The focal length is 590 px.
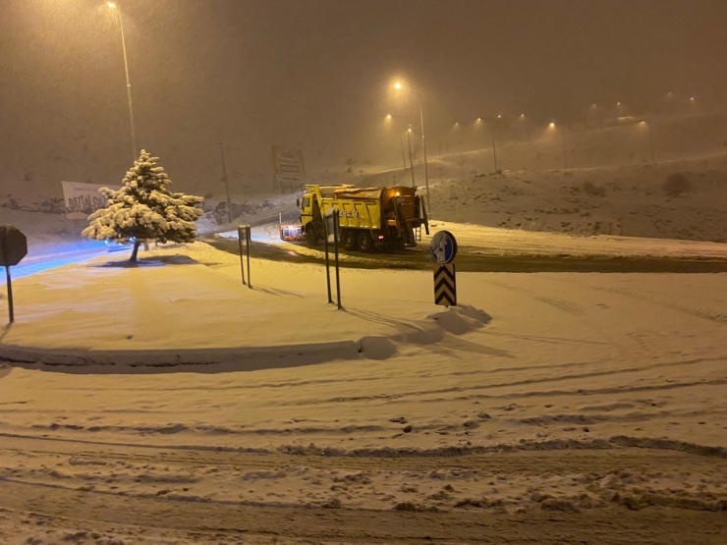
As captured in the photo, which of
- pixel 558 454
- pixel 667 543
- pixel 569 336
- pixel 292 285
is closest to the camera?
pixel 667 543

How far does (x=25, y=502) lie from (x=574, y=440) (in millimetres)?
4551

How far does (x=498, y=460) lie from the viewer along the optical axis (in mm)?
5062

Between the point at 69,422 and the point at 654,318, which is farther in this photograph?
the point at 654,318

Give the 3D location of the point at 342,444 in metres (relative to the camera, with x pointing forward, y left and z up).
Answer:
(5.51, 0.20, -1.60)

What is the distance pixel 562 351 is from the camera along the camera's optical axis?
8.64 m

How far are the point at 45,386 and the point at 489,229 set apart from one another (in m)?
29.5

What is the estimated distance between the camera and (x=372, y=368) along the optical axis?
8.15m

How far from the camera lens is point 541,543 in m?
3.79

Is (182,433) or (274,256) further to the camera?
(274,256)

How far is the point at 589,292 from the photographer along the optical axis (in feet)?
45.0

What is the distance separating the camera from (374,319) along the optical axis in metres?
10.4

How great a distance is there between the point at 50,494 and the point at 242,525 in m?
1.71

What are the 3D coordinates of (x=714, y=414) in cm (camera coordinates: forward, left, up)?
(583, -345, -140)

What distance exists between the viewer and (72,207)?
37.5 meters

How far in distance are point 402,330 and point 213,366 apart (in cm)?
301

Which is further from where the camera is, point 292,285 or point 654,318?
point 292,285

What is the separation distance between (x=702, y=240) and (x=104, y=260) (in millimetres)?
28660

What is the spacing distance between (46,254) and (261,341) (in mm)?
27664

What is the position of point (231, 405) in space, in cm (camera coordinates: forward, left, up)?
(682, 152, -153)

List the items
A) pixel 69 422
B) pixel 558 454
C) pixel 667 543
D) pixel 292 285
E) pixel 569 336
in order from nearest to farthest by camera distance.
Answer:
pixel 667 543, pixel 558 454, pixel 69 422, pixel 569 336, pixel 292 285

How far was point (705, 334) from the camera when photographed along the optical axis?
9.37 meters

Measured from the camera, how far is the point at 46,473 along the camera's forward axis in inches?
199
